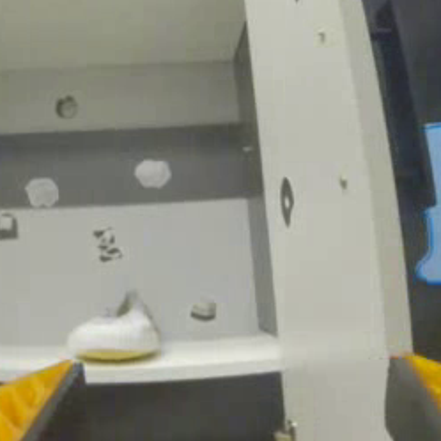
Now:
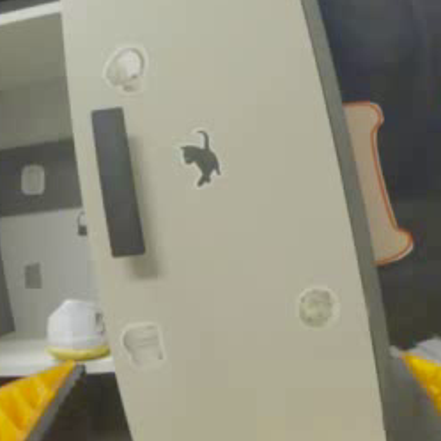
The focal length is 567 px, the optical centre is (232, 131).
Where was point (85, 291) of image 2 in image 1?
out of view
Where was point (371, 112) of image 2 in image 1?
hidden
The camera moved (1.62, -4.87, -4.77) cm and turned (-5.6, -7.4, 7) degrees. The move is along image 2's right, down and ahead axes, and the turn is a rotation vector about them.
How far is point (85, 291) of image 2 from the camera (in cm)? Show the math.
In image 1: out of view, so can't triangulate
Depth ≈ 82.6 cm
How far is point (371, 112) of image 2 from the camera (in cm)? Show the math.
In image 1: hidden, so can't triangulate
Depth ≈ 95.1 cm
